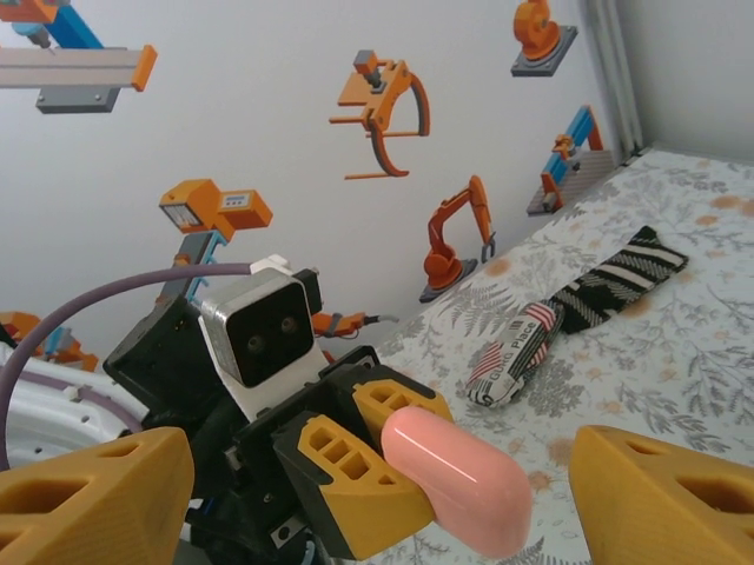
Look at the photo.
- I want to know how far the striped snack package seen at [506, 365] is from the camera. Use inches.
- 20.7 in
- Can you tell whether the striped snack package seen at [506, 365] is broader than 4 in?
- no
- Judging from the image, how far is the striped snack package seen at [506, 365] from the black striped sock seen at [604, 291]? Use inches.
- 6.4 in
